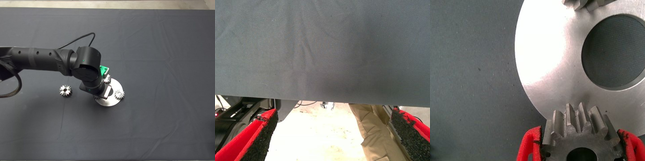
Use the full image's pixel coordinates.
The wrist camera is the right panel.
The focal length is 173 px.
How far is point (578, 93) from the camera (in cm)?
12.5
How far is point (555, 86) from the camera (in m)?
0.123
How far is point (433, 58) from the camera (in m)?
0.121
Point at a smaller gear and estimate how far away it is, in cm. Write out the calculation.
Position in the image: (581, 159)
Edge pixels: (543, 150), (619, 145)
Size in pixels = √((619 − 543)² + (150 − 145)²) = 76 px
Real size ≈ 3.7 cm
Depth = focal length × real size / size in pixels = 173 × 3.7 / 76 = 8.4 cm
